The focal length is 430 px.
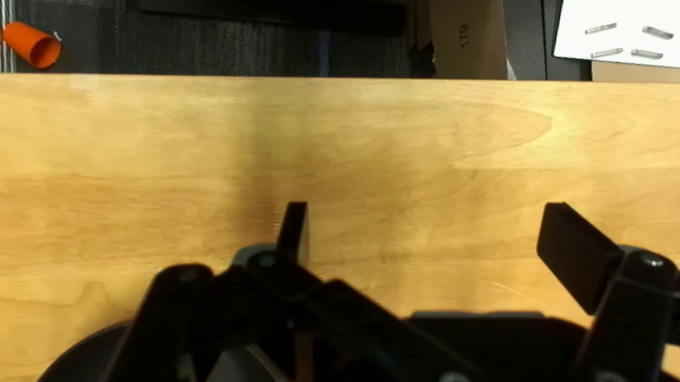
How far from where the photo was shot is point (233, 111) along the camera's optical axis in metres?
0.338

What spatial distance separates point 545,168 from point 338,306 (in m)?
0.327

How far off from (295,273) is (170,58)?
1062 millimetres

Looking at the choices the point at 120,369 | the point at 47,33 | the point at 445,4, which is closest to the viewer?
the point at 120,369

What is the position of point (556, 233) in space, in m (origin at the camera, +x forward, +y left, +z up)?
(0.148, -0.075, -0.015)

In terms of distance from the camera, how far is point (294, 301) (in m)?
0.093

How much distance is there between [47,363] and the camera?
13.26 inches

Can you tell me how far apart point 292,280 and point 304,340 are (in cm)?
1.5

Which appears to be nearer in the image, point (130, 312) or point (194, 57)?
point (130, 312)

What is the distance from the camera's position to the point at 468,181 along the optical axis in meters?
0.357

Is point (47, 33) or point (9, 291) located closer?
point (9, 291)

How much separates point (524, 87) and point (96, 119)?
0.342 metres

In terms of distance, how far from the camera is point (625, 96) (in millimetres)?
367

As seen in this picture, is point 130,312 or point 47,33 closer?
point 130,312

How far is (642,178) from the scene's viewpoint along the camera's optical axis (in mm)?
371

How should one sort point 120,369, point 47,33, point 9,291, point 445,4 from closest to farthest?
point 120,369 < point 9,291 < point 445,4 < point 47,33

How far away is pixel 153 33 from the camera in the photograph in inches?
40.47

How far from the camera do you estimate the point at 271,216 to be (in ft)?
1.126

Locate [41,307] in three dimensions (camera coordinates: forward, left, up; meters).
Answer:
(0.333, 0.226, -0.089)

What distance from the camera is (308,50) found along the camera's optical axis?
1.066 metres

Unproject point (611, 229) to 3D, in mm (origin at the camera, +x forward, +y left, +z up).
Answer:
(370, -236, -33)

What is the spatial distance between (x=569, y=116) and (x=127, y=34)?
1007 millimetres
